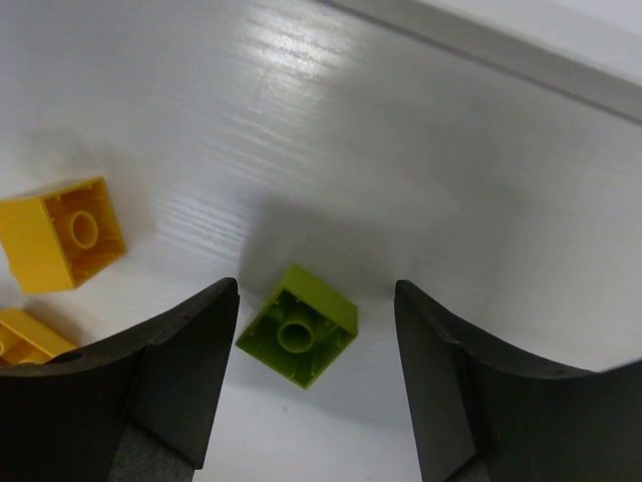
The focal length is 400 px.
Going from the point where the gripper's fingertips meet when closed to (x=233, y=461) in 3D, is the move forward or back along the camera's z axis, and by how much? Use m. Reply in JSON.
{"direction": "forward", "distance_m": 0.041}

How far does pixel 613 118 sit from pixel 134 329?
6.05 inches

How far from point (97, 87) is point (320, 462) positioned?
0.601 feet

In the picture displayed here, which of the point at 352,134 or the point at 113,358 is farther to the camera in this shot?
the point at 352,134

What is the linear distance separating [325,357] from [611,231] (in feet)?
0.366

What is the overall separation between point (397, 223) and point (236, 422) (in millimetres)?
120

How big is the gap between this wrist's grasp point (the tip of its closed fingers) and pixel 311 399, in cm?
5.8

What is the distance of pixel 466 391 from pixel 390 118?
90 millimetres

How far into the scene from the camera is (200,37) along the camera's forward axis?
0.126 meters

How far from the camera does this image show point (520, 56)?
11.8cm

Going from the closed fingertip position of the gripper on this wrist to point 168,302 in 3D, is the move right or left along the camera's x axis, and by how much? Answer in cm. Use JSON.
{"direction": "left", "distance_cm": 6.1}

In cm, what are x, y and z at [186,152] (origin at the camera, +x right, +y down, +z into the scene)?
(-5.1, -3.0, 13.9)

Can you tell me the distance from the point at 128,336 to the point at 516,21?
136 mm

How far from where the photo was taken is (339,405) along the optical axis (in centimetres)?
17.4

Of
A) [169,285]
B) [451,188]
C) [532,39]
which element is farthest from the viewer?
[169,285]

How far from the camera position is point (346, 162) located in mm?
136

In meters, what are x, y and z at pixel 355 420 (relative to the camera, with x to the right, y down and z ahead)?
(0.012, 0.082, 0.176)

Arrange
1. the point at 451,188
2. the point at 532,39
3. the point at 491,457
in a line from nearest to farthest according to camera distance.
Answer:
the point at 491,457 → the point at 532,39 → the point at 451,188

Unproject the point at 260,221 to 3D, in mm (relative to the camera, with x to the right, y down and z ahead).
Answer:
(-26, -6, 146)

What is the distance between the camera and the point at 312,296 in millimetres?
139

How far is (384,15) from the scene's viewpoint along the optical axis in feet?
0.385

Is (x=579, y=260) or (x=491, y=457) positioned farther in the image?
(x=579, y=260)

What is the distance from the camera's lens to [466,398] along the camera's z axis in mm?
71

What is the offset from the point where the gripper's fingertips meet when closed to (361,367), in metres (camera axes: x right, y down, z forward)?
(0.019, 0.035, 0.017)

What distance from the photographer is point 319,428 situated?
0.588ft

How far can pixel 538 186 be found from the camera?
0.135 meters

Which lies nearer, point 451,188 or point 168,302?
point 451,188
